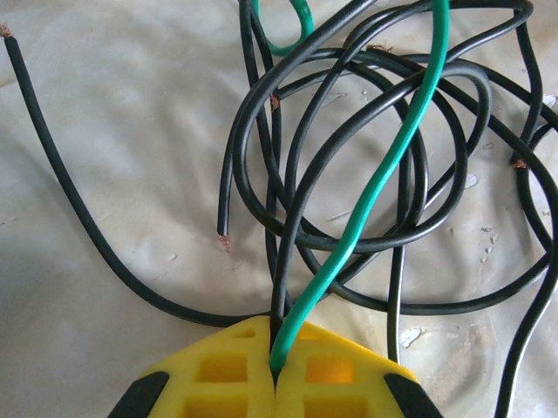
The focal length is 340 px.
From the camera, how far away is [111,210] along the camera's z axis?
0.103 meters

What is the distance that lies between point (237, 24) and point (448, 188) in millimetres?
94

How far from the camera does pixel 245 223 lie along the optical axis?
0.342ft

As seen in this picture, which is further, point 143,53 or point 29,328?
point 143,53

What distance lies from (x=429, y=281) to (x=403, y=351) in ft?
0.072

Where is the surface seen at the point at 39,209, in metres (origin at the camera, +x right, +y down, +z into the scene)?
(-0.070, -0.001, 0.101)

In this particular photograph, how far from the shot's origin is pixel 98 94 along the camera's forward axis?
11.3 cm

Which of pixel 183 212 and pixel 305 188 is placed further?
pixel 183 212

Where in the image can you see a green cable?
(375,187)

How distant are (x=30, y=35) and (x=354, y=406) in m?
0.150

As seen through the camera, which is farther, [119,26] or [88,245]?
[119,26]

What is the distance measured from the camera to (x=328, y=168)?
0.111m

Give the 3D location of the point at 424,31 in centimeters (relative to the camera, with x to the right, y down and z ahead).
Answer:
(5.8, -6.9, 13.0)

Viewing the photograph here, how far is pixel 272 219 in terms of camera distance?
8.6 centimetres

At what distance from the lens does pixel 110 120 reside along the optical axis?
111 millimetres

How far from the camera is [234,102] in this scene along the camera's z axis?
0.116 m

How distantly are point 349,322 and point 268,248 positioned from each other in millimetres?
31

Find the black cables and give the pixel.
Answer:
(261, 131)

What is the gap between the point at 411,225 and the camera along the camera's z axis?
93mm
